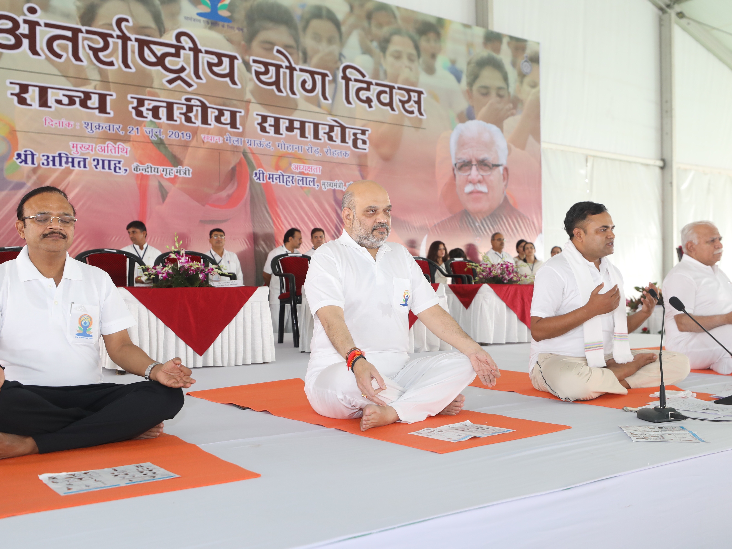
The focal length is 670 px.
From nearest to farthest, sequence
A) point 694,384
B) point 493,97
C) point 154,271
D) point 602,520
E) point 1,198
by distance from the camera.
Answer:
point 602,520 → point 694,384 → point 154,271 → point 1,198 → point 493,97

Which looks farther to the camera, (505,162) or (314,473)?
(505,162)

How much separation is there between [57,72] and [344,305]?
5380mm

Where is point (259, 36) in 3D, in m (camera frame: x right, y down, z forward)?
(-1.23, -2.73, 7.73)

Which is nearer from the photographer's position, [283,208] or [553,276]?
[553,276]

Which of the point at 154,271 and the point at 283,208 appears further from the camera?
the point at 283,208

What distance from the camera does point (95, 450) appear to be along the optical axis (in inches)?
83.7

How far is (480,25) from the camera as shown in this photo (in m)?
9.60

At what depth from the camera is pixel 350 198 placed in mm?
2595

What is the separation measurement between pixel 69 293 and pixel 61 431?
0.44 m

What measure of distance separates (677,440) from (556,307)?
1116 millimetres

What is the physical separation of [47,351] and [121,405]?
0.29 meters

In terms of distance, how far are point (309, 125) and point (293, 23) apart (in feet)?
3.95

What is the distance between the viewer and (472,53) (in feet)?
30.7

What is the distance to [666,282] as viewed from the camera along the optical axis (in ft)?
12.5

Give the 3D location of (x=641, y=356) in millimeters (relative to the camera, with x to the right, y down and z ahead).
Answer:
(1343, 398, 3237)

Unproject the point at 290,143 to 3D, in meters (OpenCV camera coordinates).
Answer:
(-0.88, -1.53, 7.86)

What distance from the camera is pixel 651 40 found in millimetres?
11893

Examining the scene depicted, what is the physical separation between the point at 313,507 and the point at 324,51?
7.42 metres

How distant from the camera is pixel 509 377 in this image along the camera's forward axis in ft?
12.8

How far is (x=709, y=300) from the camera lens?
3685 millimetres

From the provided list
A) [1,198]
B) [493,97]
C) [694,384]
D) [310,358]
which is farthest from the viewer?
[493,97]

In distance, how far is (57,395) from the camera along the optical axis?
7.03 feet
